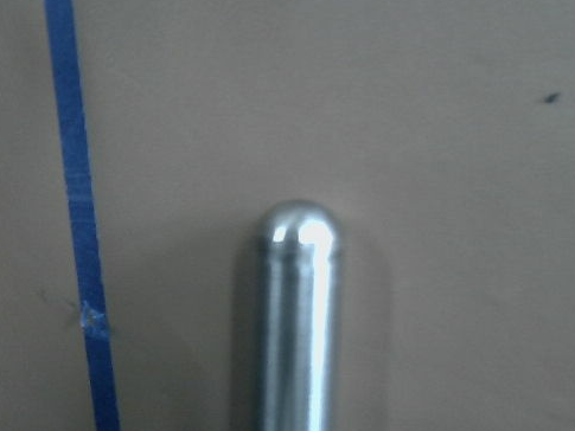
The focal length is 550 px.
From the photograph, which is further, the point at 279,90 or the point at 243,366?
the point at 243,366

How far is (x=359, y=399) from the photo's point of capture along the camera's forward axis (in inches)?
6.42

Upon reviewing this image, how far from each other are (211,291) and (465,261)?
0.075 metres

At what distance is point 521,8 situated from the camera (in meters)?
0.129

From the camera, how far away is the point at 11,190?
0.182 metres

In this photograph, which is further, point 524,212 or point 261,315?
point 261,315

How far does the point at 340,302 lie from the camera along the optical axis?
0.158 m

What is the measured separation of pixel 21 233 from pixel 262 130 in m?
0.092

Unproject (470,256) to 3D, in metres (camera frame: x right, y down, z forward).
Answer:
(0.048, 0.011, 0.145)

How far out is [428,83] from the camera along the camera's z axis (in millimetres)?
138

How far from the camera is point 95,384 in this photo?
190 millimetres

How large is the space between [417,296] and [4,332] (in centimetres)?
14.4

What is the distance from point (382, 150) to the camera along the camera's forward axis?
145 mm

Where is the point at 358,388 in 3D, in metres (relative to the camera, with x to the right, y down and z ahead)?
(0.021, 0.051, 0.162)

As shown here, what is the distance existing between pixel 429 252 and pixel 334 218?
1.07 inches

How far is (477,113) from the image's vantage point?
137mm

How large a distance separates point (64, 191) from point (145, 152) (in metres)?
0.032

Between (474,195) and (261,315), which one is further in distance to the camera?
(261,315)

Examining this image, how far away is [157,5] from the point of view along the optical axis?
0.505ft

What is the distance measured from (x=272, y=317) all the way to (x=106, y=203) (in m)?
0.063

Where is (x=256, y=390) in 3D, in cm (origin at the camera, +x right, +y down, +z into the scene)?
(-0.9, 5.3, 16.7)
